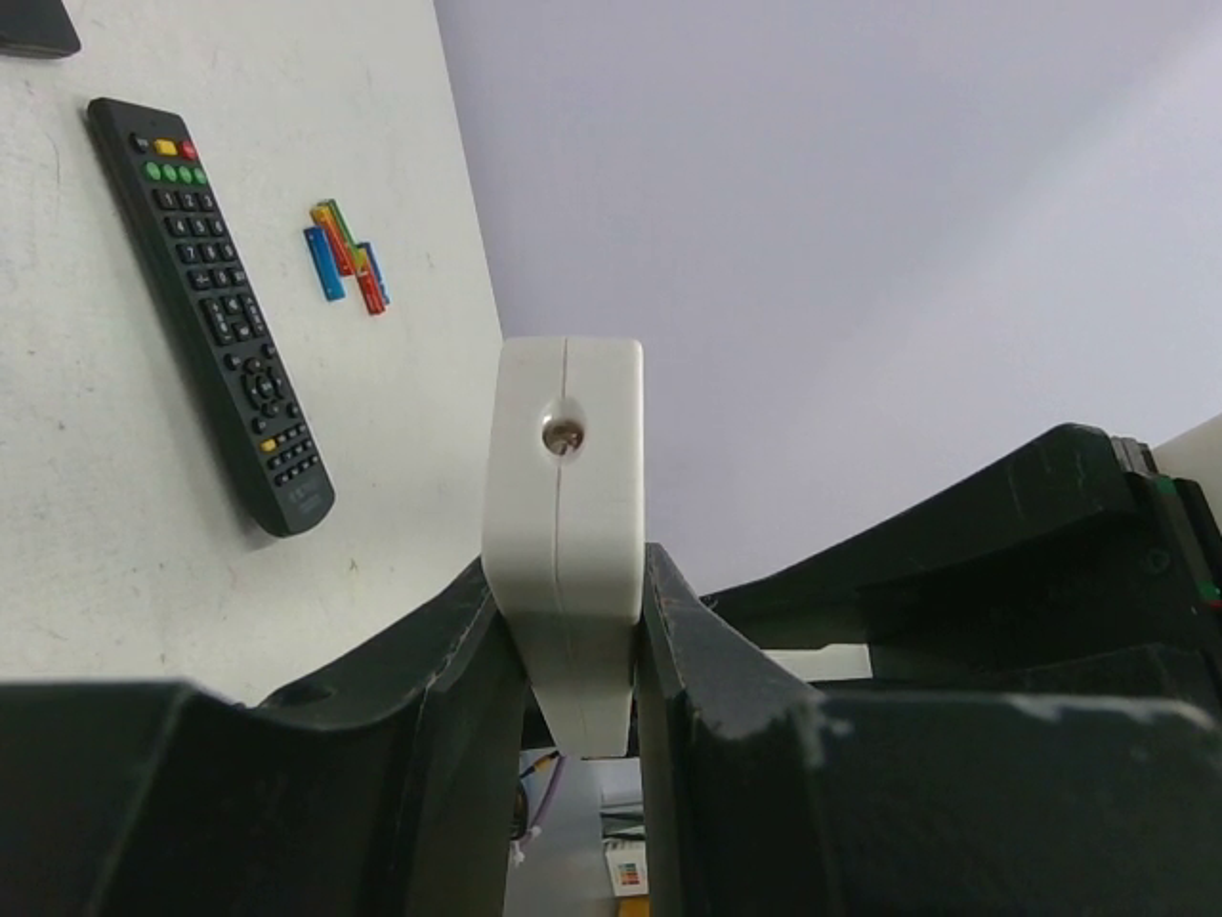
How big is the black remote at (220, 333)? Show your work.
True size ≈ 18.2 cm
Edges: (127, 103), (301, 531)
Size in the image = √((301 - 127)² + (531 - 103)²) = 462 px
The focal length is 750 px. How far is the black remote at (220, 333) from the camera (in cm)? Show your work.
Depth = focal length · true size / size in the image = 750 · 18.2 / 462 = 29.5 cm
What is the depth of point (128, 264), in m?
0.29
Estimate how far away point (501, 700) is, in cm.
10.8
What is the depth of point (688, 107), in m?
0.81
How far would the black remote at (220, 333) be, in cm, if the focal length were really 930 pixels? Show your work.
Depth = focal length · true size / size in the image = 930 · 18.2 / 462 = 36.6 cm
